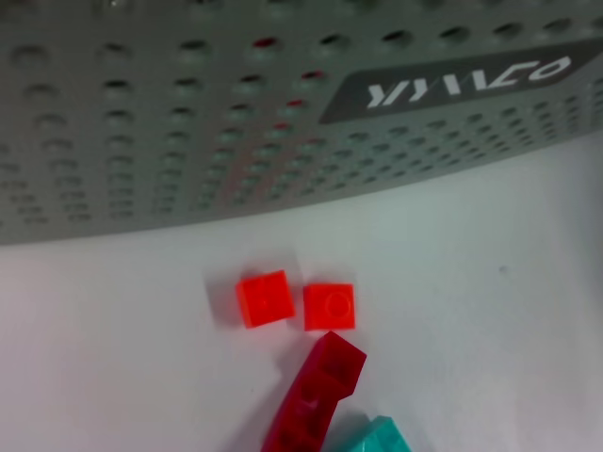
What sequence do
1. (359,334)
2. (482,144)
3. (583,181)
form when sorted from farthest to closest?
(583,181) > (359,334) > (482,144)

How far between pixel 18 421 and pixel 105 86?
0.414 ft

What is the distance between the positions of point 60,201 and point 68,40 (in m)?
0.065

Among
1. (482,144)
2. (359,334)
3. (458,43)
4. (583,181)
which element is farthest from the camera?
(583,181)

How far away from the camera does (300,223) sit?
204 millimetres

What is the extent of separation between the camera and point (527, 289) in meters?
0.224

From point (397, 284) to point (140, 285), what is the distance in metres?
0.090

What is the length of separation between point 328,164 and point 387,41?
58 mm

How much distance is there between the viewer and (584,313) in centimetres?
23.0

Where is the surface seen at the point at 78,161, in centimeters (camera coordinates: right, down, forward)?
(-4.0, -1.3, 10.8)

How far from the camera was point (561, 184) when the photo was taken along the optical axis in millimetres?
239

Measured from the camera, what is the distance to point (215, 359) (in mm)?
187

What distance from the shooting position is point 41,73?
0.252 feet

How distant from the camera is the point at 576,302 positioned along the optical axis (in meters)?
0.229

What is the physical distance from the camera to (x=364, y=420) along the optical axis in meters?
0.196

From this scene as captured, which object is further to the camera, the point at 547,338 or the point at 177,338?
the point at 547,338

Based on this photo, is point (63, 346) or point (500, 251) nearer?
point (63, 346)

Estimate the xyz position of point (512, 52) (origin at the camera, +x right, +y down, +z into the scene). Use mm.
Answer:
(39, -32, 103)

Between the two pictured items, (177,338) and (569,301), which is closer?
(177,338)

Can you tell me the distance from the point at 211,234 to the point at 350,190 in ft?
0.161

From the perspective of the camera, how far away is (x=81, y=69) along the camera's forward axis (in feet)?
0.254

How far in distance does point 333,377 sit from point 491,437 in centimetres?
6.7

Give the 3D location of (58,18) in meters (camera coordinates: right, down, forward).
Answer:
(-0.027, -0.024, 0.066)
